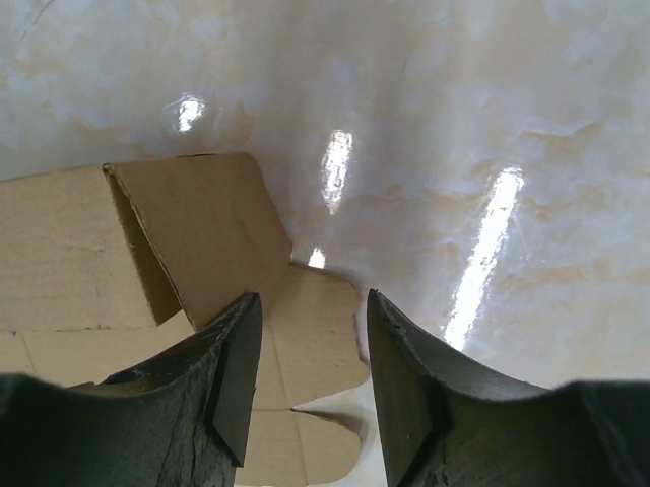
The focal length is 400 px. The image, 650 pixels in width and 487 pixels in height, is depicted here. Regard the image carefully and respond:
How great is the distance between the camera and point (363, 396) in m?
0.210

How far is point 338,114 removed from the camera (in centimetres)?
17.4

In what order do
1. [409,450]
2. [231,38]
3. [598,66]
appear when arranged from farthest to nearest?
[231,38] > [598,66] > [409,450]

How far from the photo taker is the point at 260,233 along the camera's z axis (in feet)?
0.567

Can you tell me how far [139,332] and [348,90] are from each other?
6.86 inches

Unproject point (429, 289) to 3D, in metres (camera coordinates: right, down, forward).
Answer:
(0.049, 0.020, 0.186)

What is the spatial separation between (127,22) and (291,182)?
10.7cm

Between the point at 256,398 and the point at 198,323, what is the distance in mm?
120

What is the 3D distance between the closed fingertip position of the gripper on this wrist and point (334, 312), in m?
0.053

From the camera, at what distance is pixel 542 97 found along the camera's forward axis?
0.156 meters

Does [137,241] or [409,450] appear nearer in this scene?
[409,450]

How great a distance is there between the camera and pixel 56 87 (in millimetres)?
201

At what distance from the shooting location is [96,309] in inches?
4.71

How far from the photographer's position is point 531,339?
0.597 feet

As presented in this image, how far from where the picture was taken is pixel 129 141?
200mm

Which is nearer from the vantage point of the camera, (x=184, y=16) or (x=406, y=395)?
(x=406, y=395)

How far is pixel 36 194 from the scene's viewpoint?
11.1 centimetres

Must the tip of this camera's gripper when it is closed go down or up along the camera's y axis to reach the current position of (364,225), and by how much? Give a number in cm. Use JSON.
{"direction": "up", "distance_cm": 3.0}

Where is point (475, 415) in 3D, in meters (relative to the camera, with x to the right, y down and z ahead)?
(0.018, 0.021, 0.048)

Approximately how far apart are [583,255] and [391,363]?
0.118m

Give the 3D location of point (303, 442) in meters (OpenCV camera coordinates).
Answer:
(-0.012, 0.112, 0.225)

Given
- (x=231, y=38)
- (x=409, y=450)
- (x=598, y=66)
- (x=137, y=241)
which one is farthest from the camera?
(x=231, y=38)

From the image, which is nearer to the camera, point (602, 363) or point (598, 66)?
point (598, 66)

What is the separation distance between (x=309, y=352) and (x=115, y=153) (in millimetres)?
144

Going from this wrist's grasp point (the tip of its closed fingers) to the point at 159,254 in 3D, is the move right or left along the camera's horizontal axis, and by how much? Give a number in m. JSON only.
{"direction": "left", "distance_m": 0.044}

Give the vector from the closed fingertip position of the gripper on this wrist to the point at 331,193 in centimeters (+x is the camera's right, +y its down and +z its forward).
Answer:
(0.7, -4.5, 3.6)

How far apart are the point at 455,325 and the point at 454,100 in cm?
10.1
